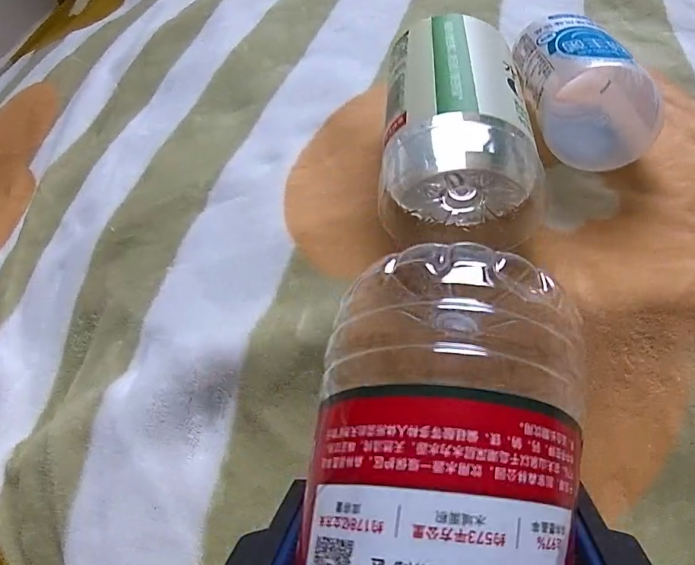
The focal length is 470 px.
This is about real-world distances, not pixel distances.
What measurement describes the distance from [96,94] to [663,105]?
18.01 inches

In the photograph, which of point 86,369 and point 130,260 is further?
point 130,260

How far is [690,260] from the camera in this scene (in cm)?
14.8

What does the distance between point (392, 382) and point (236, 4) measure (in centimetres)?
46.3

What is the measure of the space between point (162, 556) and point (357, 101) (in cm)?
24.4

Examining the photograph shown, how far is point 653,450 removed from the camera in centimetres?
11.6

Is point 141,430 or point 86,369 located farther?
point 86,369

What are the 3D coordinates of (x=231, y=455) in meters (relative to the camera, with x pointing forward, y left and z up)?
(0.154, 0.043, -0.059)

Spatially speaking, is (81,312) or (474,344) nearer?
(474,344)

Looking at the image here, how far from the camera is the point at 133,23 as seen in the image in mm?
453

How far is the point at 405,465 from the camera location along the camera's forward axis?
0.241 feet

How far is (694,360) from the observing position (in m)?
0.127

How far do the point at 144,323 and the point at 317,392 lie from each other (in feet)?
0.315

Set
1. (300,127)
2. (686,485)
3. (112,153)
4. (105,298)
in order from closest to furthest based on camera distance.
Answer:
(686,485) < (105,298) < (300,127) < (112,153)

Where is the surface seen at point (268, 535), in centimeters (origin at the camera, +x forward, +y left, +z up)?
(8.6, 1.8, -5.1)

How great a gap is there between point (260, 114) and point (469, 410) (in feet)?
0.824

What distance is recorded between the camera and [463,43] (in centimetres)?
17.3

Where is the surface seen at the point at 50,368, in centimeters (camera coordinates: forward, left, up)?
(21.0, 16.1, -3.6)

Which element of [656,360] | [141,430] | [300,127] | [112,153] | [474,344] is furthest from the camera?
[112,153]

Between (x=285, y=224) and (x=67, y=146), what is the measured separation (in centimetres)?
28.0

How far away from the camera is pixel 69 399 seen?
0.625 feet

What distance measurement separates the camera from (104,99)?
372 millimetres

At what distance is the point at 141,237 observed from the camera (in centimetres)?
24.0
